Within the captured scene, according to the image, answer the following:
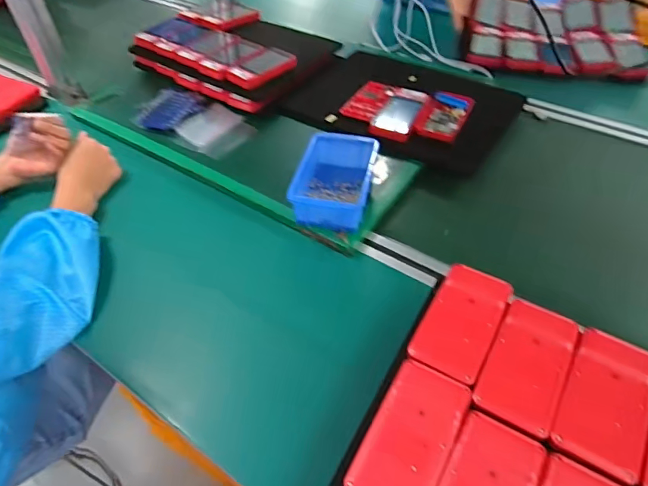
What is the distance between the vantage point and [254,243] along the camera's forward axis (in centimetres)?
60.9

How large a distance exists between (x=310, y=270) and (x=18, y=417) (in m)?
0.441

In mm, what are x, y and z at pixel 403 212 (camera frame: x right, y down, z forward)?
(119, -46, 690)

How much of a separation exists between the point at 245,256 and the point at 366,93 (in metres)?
0.398

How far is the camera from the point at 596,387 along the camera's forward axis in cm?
39.1

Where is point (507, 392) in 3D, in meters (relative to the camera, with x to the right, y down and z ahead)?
(0.155, 0.127, 0.392)

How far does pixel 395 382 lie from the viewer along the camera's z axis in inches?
15.52

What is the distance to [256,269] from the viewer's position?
1.990 feet

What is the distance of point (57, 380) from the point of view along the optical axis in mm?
679

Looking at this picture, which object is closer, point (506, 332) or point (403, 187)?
point (506, 332)

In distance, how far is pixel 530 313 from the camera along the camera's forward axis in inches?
17.36

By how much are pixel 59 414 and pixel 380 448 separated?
55.0cm

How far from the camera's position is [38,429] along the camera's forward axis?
64.8 cm

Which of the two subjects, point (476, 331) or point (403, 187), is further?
point (403, 187)

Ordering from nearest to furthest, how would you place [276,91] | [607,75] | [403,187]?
[403,187], [276,91], [607,75]

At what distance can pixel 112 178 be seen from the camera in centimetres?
68.0

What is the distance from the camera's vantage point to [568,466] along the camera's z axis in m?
0.347

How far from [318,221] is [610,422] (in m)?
0.370

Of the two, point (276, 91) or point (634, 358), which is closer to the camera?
point (634, 358)

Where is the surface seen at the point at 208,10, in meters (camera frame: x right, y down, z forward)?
(-0.282, -0.564, 1.096)

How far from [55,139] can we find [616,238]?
3.180 feet

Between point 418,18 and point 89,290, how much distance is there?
0.830m

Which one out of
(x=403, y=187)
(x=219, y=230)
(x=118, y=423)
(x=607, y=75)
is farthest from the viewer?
(x=118, y=423)
